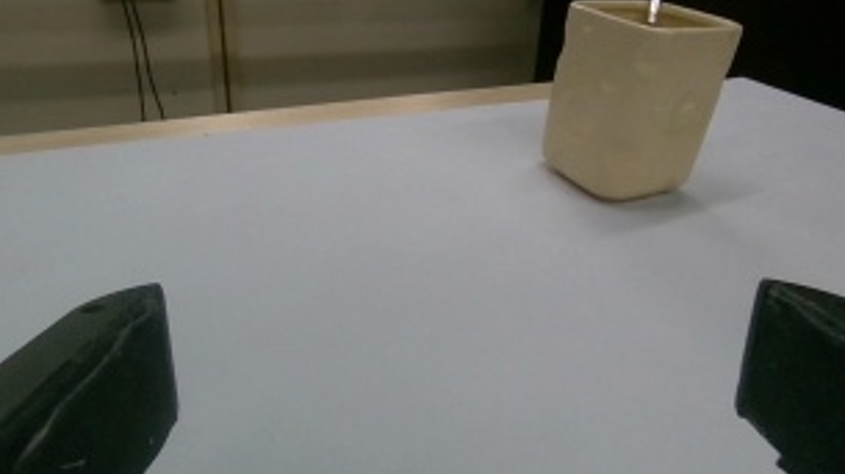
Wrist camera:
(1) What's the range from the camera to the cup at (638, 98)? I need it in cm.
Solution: 34.3 centimetres
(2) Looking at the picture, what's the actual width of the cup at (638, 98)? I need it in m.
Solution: 0.096 metres
